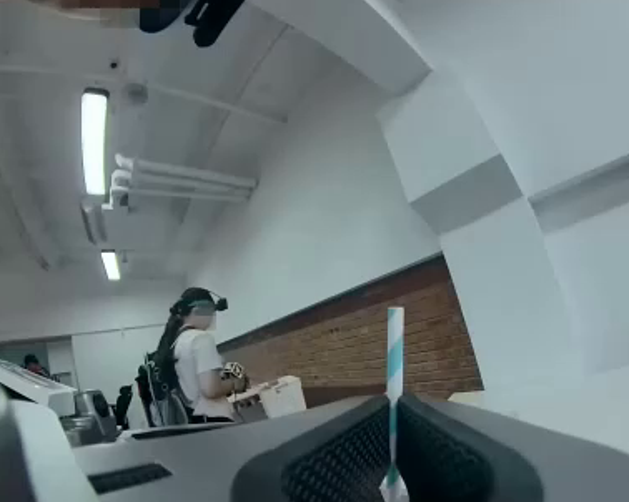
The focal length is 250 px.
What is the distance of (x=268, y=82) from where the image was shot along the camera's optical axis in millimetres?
1886

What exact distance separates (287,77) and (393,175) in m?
1.335

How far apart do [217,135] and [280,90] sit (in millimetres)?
731

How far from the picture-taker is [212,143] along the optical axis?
2402 mm

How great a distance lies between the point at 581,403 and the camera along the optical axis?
0.372 m

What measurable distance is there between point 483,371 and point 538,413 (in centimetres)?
32.1

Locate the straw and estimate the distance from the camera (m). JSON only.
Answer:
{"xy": [395, 409], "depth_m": 0.090}

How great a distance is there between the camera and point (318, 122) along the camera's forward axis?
1.824m

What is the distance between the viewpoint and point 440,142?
83.2 centimetres

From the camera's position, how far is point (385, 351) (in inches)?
55.91

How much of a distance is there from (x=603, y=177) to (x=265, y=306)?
2.539 metres

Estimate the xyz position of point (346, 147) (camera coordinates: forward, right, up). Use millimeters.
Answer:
(1560, 183, 668)

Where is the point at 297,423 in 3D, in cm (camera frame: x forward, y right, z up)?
(8.1, -0.9, -6.1)

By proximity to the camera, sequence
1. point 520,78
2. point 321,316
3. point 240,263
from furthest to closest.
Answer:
point 240,263, point 321,316, point 520,78

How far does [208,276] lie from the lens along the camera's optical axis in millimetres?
3935

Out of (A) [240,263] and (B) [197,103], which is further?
(A) [240,263]

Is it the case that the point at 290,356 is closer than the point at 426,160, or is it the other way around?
the point at 426,160

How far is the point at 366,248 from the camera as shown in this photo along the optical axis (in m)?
1.386
